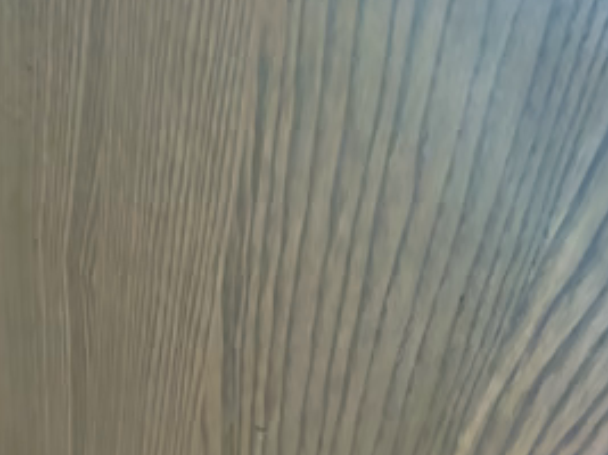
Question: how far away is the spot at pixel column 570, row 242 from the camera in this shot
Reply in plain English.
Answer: I'd say 247 mm.

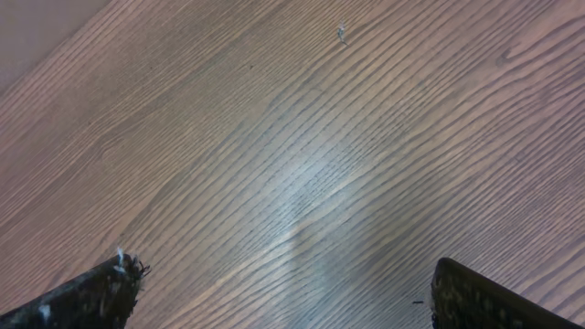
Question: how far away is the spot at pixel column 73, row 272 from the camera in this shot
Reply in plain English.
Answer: I'd say 331 mm.

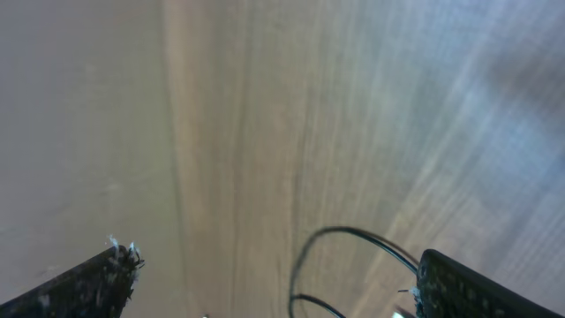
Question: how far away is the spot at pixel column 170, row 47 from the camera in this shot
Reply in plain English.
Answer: I'd say 404 mm.

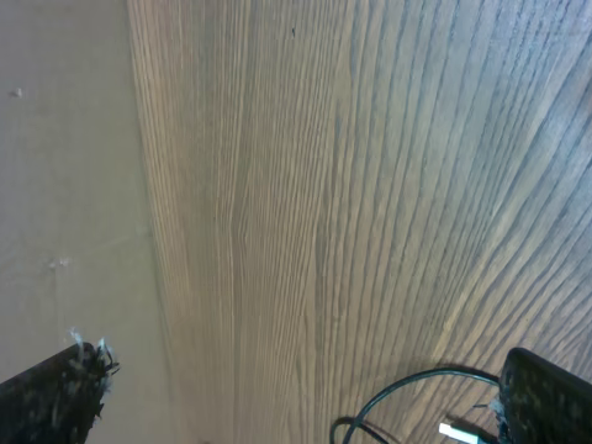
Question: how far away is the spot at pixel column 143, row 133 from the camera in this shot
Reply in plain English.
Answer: I'd say 450 mm.

